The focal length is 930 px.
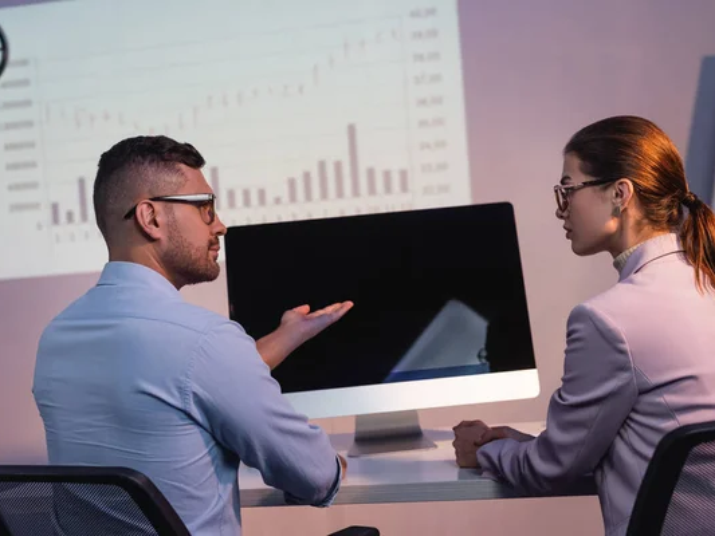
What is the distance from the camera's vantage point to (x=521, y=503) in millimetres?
3409

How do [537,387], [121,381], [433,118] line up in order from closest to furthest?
[121,381] → [537,387] → [433,118]

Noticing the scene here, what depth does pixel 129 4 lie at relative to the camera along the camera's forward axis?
3.43 m

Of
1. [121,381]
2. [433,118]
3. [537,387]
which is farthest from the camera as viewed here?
[433,118]

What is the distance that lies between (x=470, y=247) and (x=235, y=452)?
3.13 ft

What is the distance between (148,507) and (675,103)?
8.71ft

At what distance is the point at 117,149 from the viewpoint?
5.37 feet

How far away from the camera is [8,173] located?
11.6 feet

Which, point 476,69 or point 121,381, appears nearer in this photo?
point 121,381

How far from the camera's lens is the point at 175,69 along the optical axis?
3409mm

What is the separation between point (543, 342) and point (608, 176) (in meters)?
1.69

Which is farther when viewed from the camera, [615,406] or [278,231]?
[278,231]

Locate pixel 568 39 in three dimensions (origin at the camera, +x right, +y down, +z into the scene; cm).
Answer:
(74, -81, 325)

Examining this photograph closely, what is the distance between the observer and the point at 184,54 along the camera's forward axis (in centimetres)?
340

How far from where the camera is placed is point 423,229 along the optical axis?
2.25 m

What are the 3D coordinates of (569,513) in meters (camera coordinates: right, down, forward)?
(0.78, 0.90, 3.39)

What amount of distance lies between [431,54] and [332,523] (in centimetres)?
175

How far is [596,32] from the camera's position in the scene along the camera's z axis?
3241mm

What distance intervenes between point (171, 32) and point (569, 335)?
2.32 metres

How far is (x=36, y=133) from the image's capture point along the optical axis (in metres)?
3.49

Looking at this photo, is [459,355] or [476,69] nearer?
[459,355]

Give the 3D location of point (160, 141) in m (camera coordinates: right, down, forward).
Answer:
(-0.35, -0.22, 1.64)

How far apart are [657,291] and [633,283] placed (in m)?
0.04
